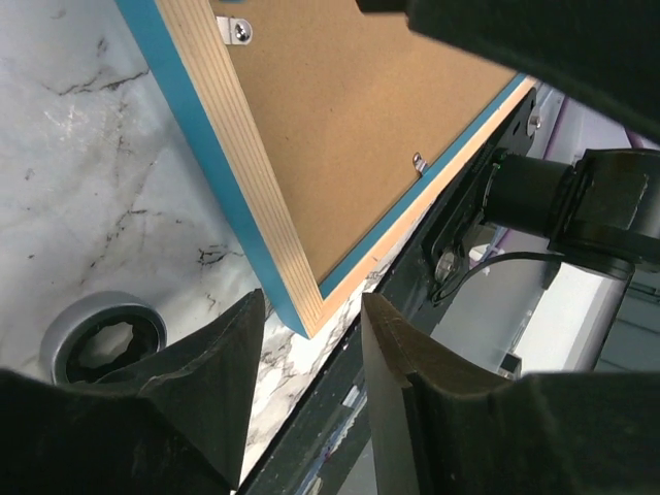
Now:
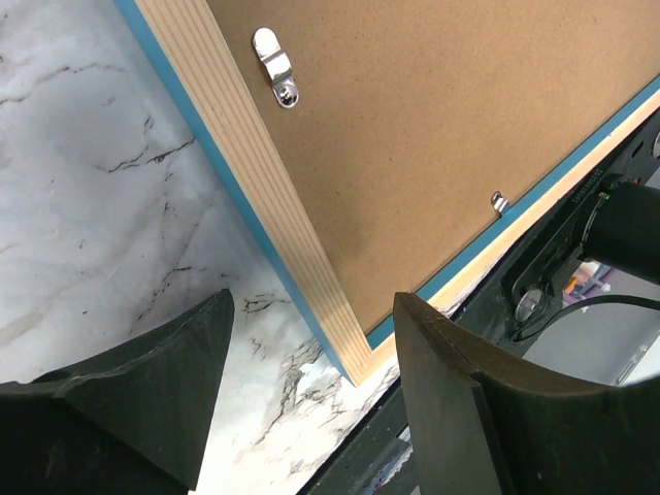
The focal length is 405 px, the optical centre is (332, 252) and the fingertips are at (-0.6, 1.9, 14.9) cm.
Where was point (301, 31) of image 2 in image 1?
out of view
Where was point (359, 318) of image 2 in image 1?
[312, 268]
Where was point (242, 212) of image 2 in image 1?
[200, 156]
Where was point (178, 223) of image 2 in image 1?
[133, 160]
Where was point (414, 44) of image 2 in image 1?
[348, 2]
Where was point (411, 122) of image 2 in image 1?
[347, 75]
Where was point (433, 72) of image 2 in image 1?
[364, 30]
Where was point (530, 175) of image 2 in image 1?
[441, 140]
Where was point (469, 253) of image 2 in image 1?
[397, 210]
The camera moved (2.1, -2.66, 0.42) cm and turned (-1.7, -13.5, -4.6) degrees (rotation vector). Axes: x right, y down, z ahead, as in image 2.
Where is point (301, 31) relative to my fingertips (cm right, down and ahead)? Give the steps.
Same point in image 1: out of view, so can't triangulate
Depth ≈ 11.8 cm
Right of the camera = (x − centre x) × depth ÷ focal length = (301 − 332) × 11.8 ÷ 405 = -0.9 cm
Down from the camera = (y − centre y) × depth ÷ focal length = (31 − 252) × 11.8 ÷ 405 = -6.4 cm
From the fingertips = (right, down, depth) − fingertips = (-0.9, -6.4, 11.8) − (-0.6, 1.9, 14.9) = (-0.3, -8.3, -3.1) cm
Would the fingertips close on that exact spot? no
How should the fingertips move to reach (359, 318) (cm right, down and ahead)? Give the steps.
Same point in image 1: (312, 268)
Lens distortion: small
Without the rotation = (312, 268) rotated by (1.7, 13.5, 4.6) degrees = (407, 258)
Disparity in y = 258 − 318 = -60 px
Pixels from centre = 258 − 252 = 6 px
Depth = (focal length × move down − pixels from centre × move ahead) ÷ disparity = (405 × (-2.66) − 6 × 0.42) ÷ (-60) = (-1077.3 − 2.52) ÷ (-60) = -1079.82 ÷ (-60) = 18.0 cm
Right of the camera = (x − centre x) × depth ÷ focal length = (359 − 332) × 18.0 ÷ 405 = 1.2 cm
Down from the camera = (y − centre y) × depth ÷ focal length = (318 − 252) × 18.0 ÷ 405 = 2.9 cm
From the fingertips = (right, down, depth) − fingertips = (1.2, 2.9, 18.0) − (-0.6, 1.9, 14.9) = (1.8, 1.0, 3.1) cm
Would the fingertips close on that exact spot? no
